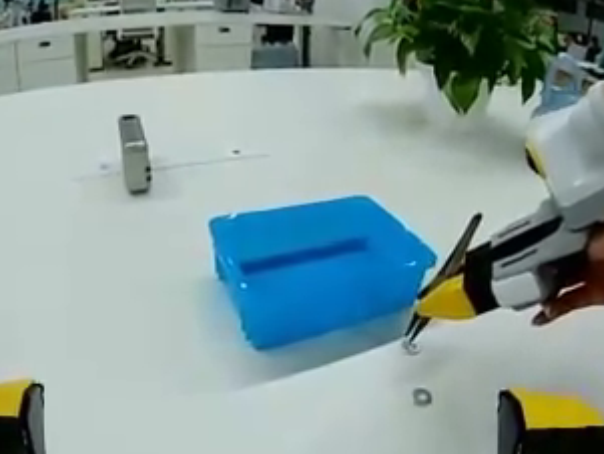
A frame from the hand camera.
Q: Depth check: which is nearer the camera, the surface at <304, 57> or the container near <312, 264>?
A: the container near <312, 264>
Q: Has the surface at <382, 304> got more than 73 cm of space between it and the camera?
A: no
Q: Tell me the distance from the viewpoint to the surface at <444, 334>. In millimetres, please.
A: about 343 mm
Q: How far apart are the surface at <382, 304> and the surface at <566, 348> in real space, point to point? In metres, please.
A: about 0.186 m
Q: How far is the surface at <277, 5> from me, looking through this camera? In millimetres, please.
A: about 3241 mm
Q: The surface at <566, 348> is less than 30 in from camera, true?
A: yes
